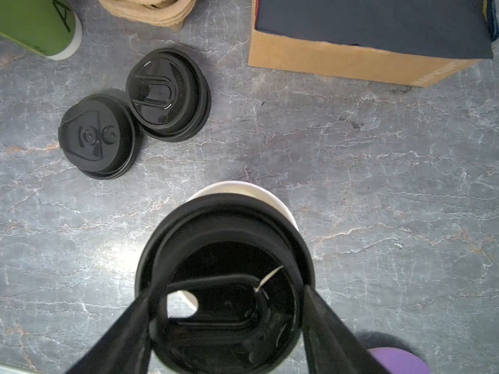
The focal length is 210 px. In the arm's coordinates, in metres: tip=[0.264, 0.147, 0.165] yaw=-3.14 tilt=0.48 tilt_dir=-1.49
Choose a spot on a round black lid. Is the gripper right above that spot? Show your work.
Round black lid: pixel (225, 259)
Where the gripper would land: (225, 300)
Gap right in the image ≈ 0.000 m
Gap up in the image ≈ 0.018 m
Image right, in the arm's axes = (cos(yaw), sin(yaw)) = (cos(-3.14), sin(-3.14)) = (-1.000, -0.002)
Image up, in the arm's axes = (-sin(yaw), cos(yaw)) = (0.002, -1.000)
Move = gap right * image right + gap up * image up = 0.000 * (-1.000, -0.002) + 0.018 * (0.002, -1.000) = (0.000, -0.018) m
Target = tip + move = (0.264, 0.147) + (0.000, -0.018) = (0.264, 0.129) m
Distance to move = sqrt(0.000^2 + (-0.018)^2) = 0.018 m
Lined up (within 0.02 m)? 0.018 < 0.02, so yes
